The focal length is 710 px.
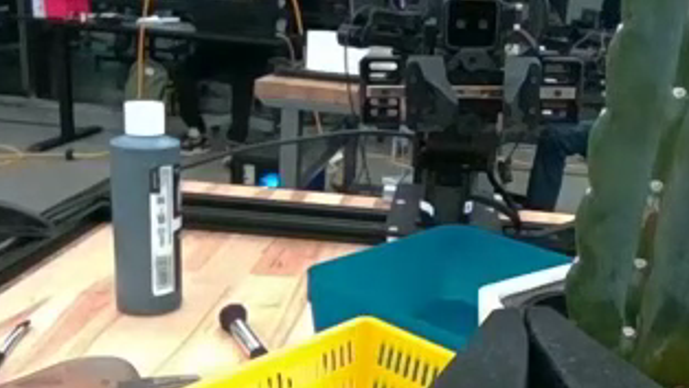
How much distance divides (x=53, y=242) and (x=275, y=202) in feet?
0.779

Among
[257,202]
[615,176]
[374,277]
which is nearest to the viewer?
[615,176]

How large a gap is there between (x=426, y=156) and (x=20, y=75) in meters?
5.390

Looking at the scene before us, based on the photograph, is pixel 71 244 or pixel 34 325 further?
pixel 71 244

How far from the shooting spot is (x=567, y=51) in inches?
23.32

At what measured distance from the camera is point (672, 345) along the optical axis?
9.83 inches

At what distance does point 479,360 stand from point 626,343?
0.188 meters

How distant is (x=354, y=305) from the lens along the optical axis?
49.9cm

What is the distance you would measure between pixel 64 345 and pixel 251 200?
348 mm

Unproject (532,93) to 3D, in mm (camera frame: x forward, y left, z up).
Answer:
(559, -151, 81)

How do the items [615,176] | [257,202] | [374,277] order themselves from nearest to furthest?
1. [615,176]
2. [374,277]
3. [257,202]

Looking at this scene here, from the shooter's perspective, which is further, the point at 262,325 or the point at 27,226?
the point at 27,226

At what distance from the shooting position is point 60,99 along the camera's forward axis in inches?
201.49

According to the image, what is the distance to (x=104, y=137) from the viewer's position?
514.7 centimetres

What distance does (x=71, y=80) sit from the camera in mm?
5037

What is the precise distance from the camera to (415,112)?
57.9 cm

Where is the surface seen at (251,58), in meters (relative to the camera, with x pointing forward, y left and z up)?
(4.704, 0.564, 0.859)

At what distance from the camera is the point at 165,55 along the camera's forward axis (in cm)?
489.0

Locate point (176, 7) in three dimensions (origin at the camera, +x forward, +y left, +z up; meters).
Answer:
(4.654, 1.004, 1.146)

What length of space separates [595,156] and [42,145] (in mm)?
4926

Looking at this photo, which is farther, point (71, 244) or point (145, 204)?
point (71, 244)

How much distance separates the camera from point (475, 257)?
615mm

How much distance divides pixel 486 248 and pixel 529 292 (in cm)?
31.0
